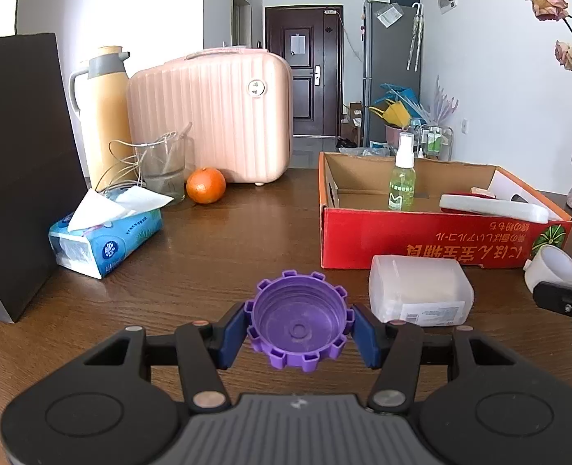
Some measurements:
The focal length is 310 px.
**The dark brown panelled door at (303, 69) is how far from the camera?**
About 420.9 centimetres.

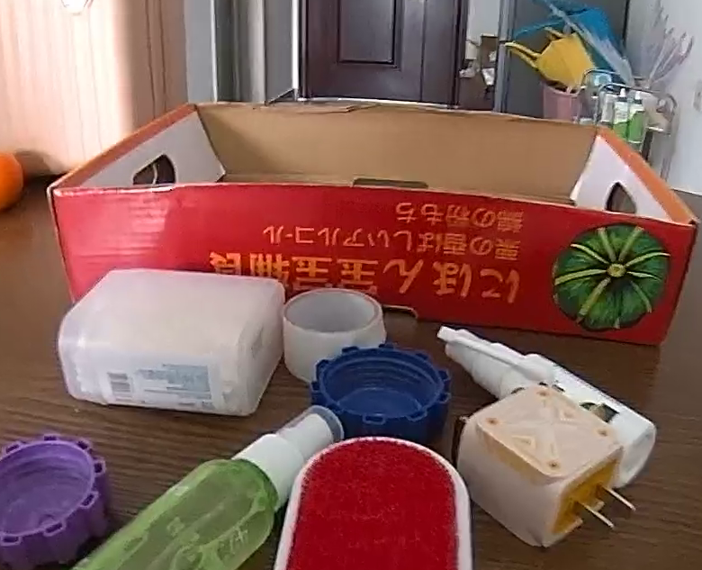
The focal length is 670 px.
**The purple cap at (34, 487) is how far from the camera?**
About 21.4 centimetres.

